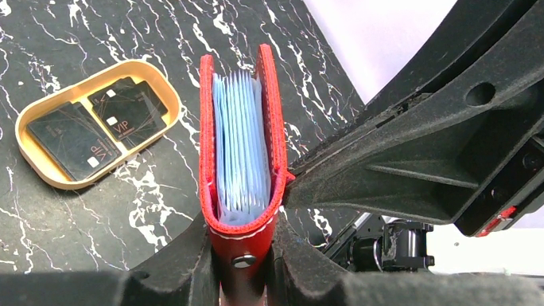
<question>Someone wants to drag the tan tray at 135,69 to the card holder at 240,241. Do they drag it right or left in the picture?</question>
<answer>Right</answer>
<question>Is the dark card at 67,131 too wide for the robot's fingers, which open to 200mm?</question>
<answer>Nope</answer>
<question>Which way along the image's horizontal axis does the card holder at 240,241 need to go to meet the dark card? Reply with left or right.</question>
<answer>Left</answer>
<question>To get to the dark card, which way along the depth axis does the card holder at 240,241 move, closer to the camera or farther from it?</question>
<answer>Farther</answer>
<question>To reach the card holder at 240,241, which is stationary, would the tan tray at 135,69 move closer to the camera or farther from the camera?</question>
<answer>Closer</answer>
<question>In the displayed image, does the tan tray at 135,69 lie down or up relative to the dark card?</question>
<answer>Up</answer>
